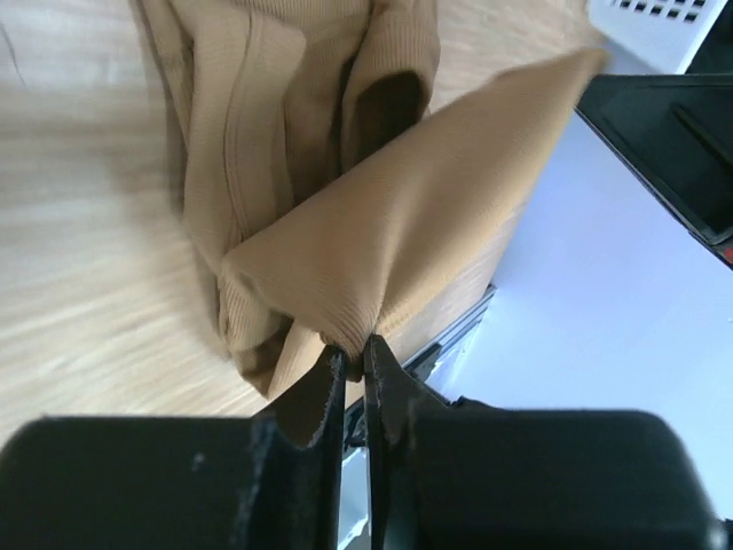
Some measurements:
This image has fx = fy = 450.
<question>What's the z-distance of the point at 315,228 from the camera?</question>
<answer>150 mm</answer>
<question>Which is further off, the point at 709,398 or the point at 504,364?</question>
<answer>The point at 504,364</answer>
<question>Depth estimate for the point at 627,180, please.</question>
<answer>623 mm</answer>
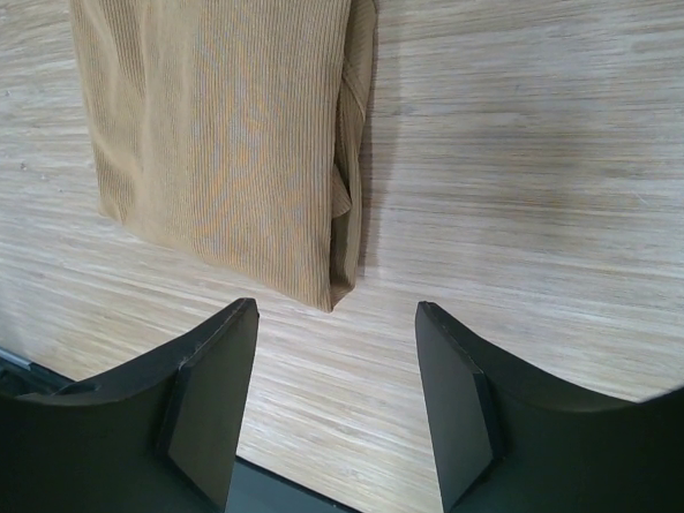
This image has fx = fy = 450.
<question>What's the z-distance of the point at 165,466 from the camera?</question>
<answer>73 mm</answer>
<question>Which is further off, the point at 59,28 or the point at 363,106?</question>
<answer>The point at 59,28</answer>
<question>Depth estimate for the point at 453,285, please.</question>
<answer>200 mm</answer>
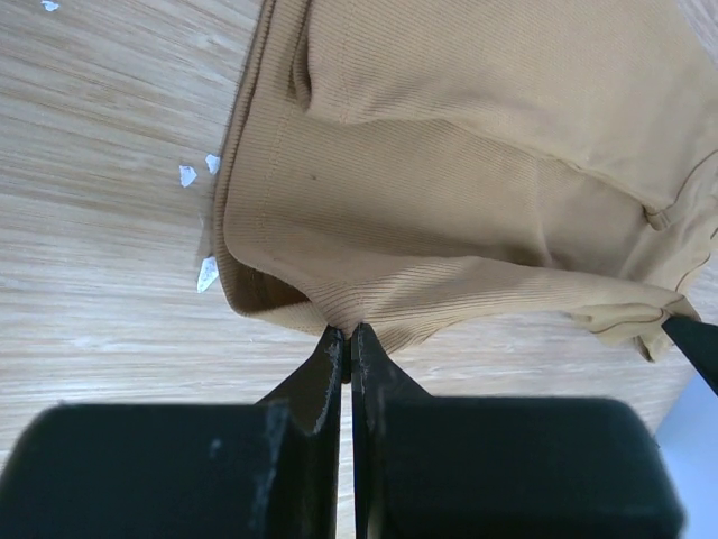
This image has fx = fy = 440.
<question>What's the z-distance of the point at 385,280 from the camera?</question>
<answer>178 mm</answer>
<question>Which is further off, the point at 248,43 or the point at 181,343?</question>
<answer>The point at 181,343</answer>
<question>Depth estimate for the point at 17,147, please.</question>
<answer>131 mm</answer>
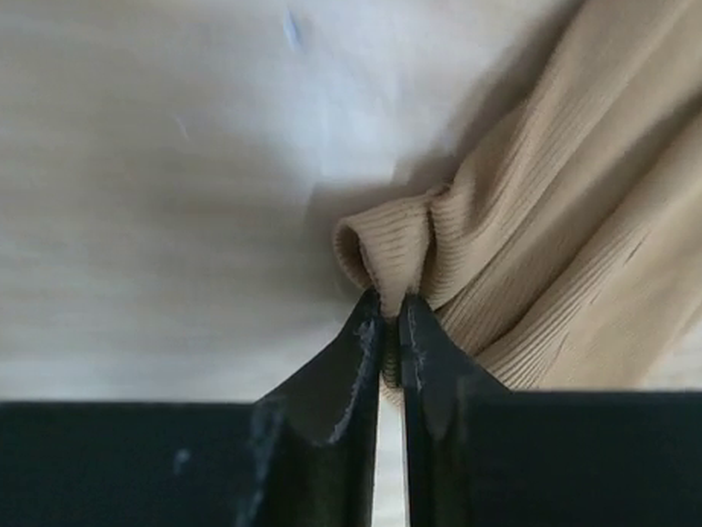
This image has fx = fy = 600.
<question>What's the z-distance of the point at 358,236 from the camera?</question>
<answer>136 mm</answer>
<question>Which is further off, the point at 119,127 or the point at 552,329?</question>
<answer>The point at 552,329</answer>
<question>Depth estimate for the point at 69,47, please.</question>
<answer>100 mm</answer>
